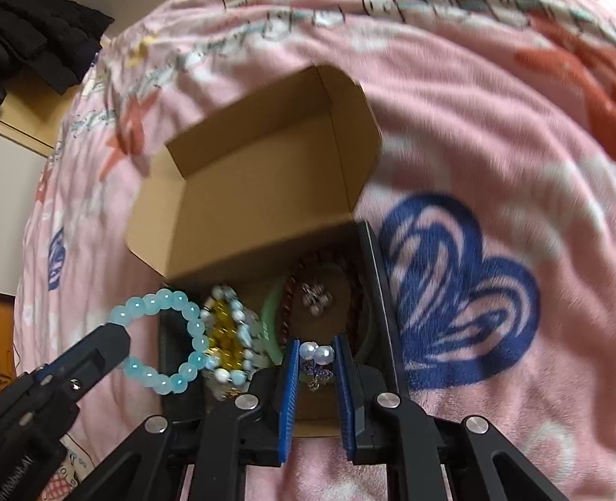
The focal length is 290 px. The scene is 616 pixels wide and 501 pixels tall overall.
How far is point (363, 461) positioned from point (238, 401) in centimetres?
4.0

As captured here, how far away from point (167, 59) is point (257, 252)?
15.88 inches

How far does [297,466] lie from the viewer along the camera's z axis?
15.0 cm

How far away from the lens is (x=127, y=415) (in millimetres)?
205

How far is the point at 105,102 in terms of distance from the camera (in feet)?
1.53

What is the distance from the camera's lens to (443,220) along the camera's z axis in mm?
161

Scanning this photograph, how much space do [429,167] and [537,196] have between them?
0.07 m

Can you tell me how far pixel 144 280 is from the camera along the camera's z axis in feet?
0.78

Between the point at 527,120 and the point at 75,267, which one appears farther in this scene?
the point at 75,267

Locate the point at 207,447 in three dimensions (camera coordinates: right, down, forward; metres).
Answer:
(-0.025, 0.048, 0.057)

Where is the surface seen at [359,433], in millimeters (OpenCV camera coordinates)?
(14, 49, 67)

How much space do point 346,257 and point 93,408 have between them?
327 millimetres

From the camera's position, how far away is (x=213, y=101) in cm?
26.2

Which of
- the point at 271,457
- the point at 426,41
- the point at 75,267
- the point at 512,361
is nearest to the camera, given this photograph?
the point at 271,457

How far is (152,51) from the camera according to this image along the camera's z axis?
0.40 metres

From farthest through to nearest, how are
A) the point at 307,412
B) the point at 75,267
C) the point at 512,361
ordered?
the point at 75,267, the point at 307,412, the point at 512,361

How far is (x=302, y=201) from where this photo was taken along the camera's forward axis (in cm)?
16.9

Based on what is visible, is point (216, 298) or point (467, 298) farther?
point (216, 298)

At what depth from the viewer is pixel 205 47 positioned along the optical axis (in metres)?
0.31

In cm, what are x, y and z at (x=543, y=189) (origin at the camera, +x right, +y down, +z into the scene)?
(13.7, -3.9, 12.8)

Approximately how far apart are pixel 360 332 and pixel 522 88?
0.691 ft

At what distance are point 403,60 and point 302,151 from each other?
0.11m

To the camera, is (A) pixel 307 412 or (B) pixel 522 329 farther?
(A) pixel 307 412
